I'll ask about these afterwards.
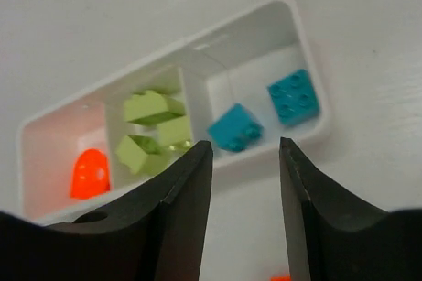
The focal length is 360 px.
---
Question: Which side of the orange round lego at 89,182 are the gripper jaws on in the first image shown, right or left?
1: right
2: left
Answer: 1: right

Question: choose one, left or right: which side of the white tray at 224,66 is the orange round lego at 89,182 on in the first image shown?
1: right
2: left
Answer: 2: left

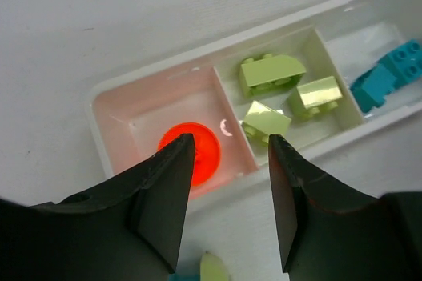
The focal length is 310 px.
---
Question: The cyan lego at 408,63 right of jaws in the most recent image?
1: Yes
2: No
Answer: 1: Yes

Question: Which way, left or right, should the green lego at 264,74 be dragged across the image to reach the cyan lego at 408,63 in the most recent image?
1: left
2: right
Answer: 2: right

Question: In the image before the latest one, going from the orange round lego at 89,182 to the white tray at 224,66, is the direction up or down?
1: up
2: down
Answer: 1: up

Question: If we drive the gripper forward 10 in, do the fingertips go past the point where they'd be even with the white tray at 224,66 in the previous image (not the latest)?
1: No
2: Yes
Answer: 2: Yes

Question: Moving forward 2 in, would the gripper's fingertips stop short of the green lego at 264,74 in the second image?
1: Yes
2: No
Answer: 1: Yes

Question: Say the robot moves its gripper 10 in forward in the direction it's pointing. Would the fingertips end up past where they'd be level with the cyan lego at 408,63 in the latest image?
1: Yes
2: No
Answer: 1: Yes

